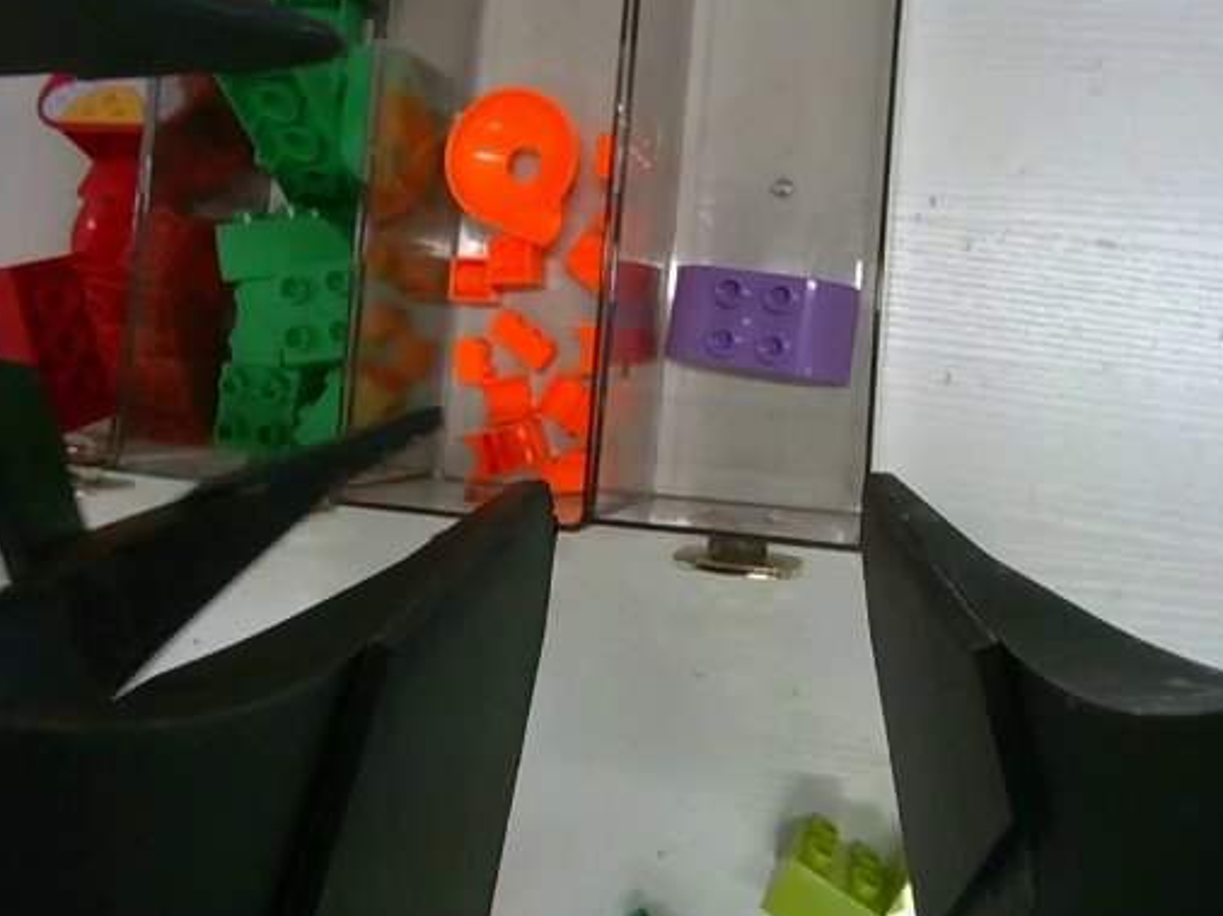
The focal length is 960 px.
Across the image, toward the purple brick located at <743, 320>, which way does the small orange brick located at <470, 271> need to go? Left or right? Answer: right
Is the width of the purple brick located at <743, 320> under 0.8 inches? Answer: no
